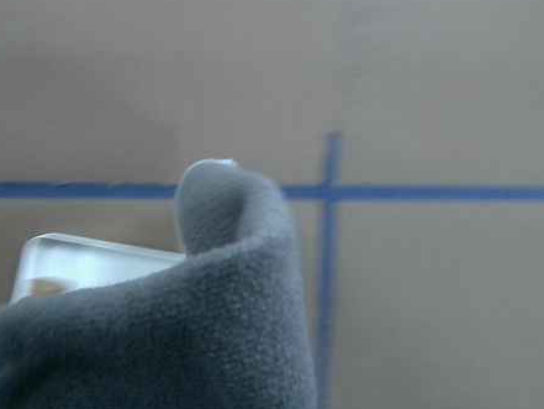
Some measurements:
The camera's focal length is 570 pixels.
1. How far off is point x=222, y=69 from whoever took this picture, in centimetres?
37.9
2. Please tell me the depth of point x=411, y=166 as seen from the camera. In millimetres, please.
411
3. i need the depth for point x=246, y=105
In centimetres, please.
38.3
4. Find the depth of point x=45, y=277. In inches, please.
13.8
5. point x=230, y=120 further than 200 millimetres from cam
yes
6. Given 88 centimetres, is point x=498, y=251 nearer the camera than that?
yes
